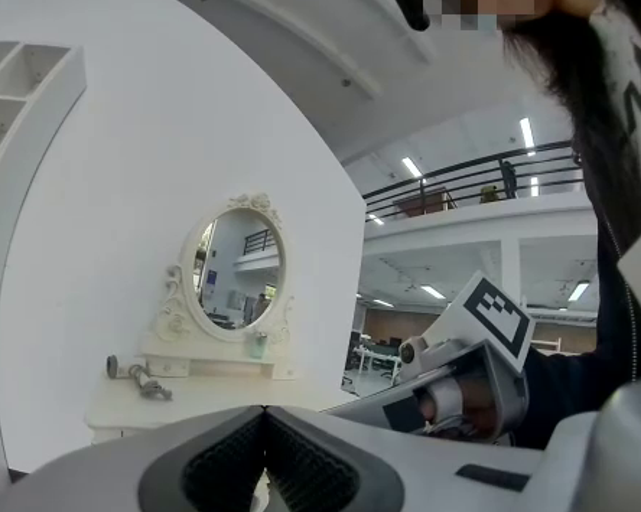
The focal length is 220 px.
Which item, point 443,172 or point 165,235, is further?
point 443,172

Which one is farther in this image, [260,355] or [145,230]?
[260,355]

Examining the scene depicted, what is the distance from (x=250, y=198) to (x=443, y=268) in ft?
14.43

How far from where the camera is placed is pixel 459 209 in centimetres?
286.5

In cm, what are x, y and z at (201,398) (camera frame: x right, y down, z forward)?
(-33.3, 41.1, 47.6)

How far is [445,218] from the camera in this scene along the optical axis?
2.99 metres

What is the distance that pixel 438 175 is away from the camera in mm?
3532

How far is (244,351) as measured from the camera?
0.86 m

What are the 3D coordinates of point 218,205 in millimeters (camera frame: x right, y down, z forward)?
(-428, -232, 877)

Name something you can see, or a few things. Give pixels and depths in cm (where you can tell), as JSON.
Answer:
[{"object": "hair dryer", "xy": [136, 378], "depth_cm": 40.1}, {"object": "oval mirror", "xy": [240, 271]}]

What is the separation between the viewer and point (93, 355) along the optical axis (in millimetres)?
466

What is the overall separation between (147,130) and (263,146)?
587 millimetres

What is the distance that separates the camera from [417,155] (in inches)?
217.16

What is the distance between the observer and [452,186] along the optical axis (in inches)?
149.04

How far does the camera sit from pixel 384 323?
7.14m

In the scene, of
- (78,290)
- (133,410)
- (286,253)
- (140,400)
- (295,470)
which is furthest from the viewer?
(286,253)

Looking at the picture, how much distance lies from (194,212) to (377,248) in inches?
133.99

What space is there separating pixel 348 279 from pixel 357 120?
4562mm
